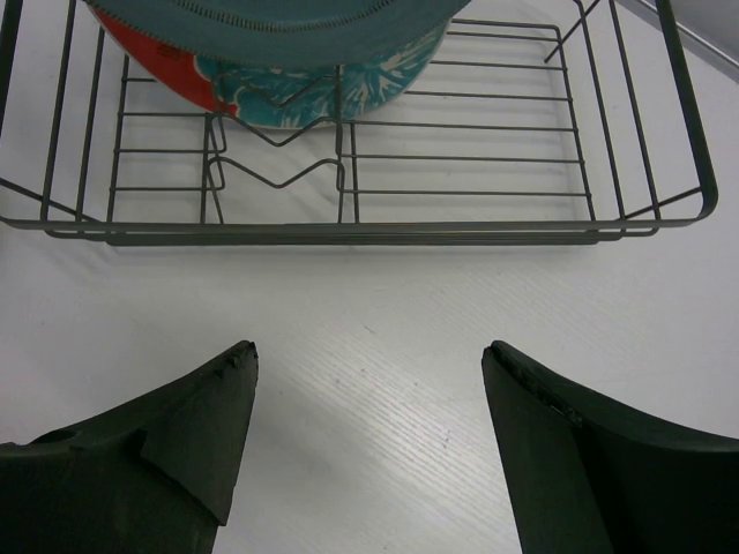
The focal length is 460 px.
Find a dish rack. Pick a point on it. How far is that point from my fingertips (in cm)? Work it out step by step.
Where the fingertips would meet: at (369, 351), depth ≈ 14.9 cm
Dish rack: at (499, 162), depth ≈ 38.0 cm
Forward = object depth − fingertip depth = 38.0 − 14.9 = 23.1 cm
Right of the fingertips ≈ 10.6 cm
Down from the fingertips ≈ -12.2 cm
Total distance = √(forward² + right² + down²) = √(23.1² + 10.6² + (-12.2)²) = 28.2 cm
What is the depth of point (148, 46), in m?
0.286
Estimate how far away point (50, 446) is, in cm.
6.7
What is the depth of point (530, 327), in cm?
34.9
